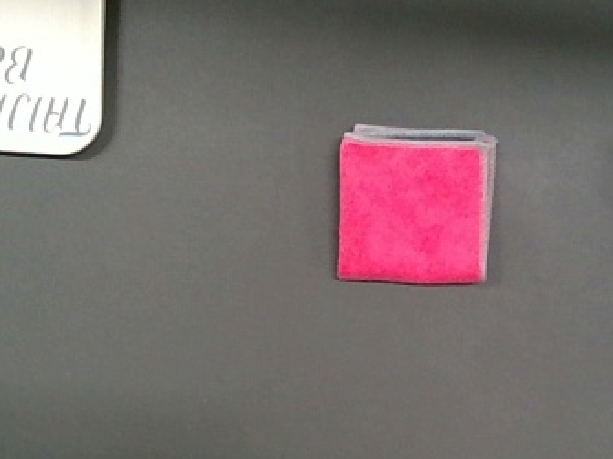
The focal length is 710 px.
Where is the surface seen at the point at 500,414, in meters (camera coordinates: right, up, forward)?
(0.163, -0.155, 0.571)

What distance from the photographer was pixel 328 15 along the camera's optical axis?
1.934 feet

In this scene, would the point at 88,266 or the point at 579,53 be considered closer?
the point at 579,53

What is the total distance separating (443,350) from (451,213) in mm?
115

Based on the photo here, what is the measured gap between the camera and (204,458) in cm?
60.1

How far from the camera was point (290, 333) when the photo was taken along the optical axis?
592 mm

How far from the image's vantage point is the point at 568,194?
0.566 m

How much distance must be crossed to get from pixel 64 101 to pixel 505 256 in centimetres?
38.1

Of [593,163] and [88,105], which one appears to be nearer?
[593,163]

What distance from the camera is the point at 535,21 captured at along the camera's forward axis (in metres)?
0.570

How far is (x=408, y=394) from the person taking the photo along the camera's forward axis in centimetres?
58.0

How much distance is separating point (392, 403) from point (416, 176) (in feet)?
0.621

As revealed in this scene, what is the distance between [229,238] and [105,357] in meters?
0.147

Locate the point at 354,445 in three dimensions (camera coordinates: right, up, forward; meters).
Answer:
(0.040, -0.183, 0.585)

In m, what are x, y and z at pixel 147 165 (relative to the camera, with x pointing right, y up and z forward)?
(-0.128, 0.051, 0.607)

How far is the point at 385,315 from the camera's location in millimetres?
583

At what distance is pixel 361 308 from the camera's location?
1.920 ft

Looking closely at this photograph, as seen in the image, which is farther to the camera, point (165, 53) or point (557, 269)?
point (165, 53)

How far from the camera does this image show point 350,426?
0.586 m

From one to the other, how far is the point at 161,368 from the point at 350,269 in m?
0.181

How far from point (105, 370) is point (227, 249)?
14.7cm
